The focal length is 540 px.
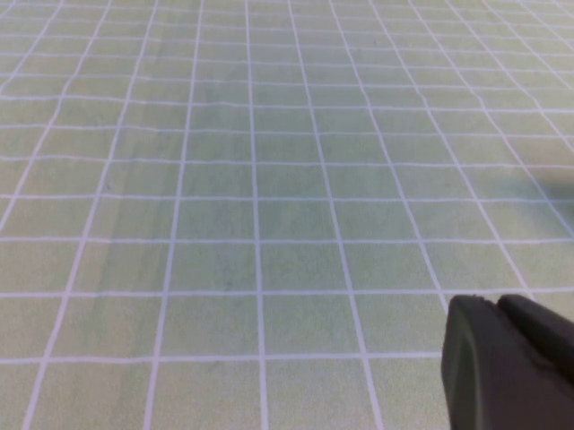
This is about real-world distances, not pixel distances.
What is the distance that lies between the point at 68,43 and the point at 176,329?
0.334 meters

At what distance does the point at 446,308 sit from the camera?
0.946 ft

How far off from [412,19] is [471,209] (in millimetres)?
337

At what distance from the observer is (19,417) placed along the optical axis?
0.751 feet

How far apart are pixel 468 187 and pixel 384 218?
73 mm

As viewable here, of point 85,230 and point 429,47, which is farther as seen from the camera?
point 429,47

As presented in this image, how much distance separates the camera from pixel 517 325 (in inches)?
3.52

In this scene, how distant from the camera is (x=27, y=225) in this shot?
1.031 feet

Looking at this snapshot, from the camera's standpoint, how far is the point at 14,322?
0.264m

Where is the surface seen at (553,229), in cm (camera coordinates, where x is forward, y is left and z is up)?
(34.3, -17.0, -0.5)

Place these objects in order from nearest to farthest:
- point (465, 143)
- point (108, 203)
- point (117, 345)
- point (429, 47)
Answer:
point (117, 345) → point (108, 203) → point (465, 143) → point (429, 47)

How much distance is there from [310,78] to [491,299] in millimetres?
265

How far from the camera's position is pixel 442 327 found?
27.9cm

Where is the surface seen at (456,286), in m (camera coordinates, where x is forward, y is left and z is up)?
(0.301, -0.095, -0.035)

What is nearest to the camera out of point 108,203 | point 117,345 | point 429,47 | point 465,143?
point 117,345

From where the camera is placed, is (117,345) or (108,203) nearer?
(117,345)

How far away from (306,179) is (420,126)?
0.122 metres

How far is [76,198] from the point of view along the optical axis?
33.5cm

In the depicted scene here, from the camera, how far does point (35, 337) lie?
25.9cm

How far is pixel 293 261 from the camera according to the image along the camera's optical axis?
308 mm

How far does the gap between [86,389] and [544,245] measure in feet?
0.880

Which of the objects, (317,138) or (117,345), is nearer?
(117,345)

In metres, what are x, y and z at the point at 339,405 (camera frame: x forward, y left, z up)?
(0.243, -0.025, -0.082)
